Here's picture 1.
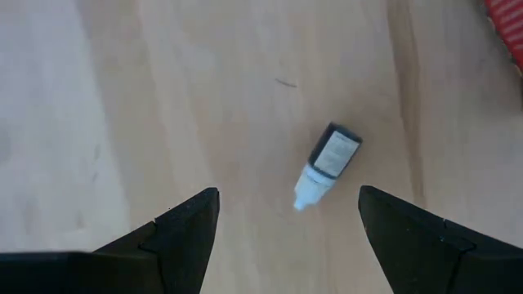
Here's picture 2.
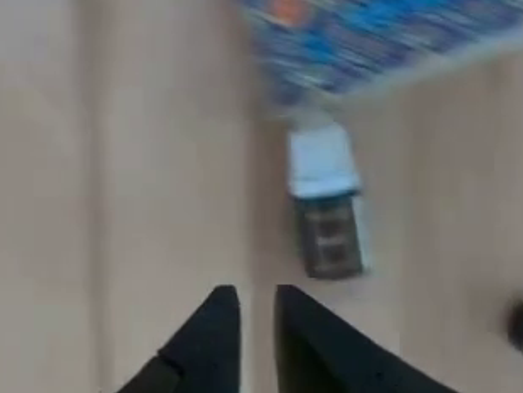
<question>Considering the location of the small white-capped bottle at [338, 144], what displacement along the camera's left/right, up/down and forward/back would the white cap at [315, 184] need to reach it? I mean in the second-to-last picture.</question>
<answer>Right 10 mm; up 20 mm; back 7 mm</answer>
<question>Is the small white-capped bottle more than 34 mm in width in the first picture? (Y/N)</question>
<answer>N</answer>
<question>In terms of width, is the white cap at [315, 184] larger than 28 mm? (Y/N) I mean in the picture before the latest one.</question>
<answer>N</answer>
